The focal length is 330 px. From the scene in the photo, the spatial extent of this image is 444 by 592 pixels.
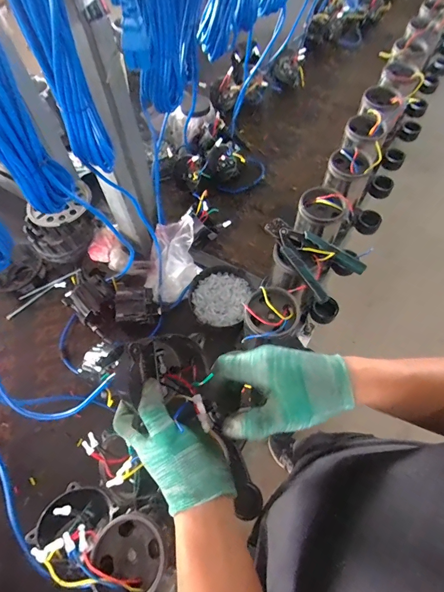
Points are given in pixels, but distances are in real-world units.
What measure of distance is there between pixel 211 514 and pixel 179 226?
577 mm

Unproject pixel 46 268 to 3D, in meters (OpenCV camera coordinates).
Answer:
(-0.424, -0.068, 0.810)

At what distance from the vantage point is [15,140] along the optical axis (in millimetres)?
362

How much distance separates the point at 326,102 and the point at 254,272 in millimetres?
681

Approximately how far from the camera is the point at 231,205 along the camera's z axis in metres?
0.89

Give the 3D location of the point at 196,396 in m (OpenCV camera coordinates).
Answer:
(-0.026, 0.103, 0.344)

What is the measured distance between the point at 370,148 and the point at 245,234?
336 mm

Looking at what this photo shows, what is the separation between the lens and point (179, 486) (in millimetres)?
294

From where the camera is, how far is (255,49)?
111.7 centimetres

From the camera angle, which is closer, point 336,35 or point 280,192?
point 280,192

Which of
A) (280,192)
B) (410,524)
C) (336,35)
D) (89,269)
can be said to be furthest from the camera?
(336,35)

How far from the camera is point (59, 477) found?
61.0cm

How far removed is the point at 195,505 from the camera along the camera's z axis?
29.1cm

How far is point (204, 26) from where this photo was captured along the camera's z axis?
645mm

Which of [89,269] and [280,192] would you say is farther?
[280,192]

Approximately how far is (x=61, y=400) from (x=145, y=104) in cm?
56.7

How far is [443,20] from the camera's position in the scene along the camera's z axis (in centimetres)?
93.2

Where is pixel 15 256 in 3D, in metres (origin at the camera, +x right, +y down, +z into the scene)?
(-0.507, -0.097, 0.821)

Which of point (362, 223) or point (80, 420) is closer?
point (80, 420)

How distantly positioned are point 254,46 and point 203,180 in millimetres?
632

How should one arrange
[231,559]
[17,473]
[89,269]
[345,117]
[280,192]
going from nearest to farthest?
1. [231,559]
2. [17,473]
3. [89,269]
4. [280,192]
5. [345,117]

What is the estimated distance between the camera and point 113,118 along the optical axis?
0.53 meters

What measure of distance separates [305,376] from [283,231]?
346mm
